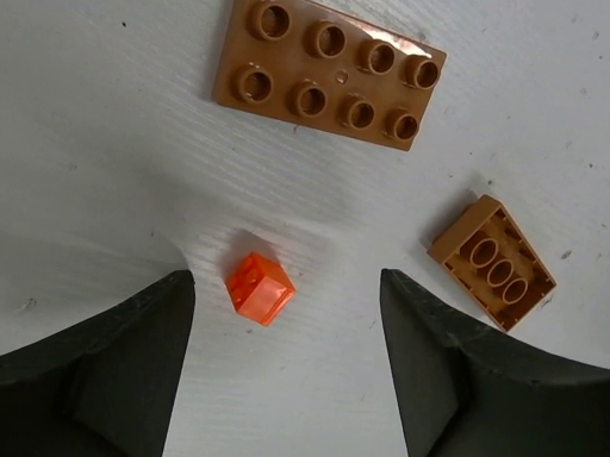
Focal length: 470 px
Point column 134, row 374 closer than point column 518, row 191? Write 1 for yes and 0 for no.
1

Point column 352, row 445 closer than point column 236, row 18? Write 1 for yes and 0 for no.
0

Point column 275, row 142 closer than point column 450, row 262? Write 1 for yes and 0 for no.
1

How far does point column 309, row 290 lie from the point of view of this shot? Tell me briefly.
6.7 inches or so.

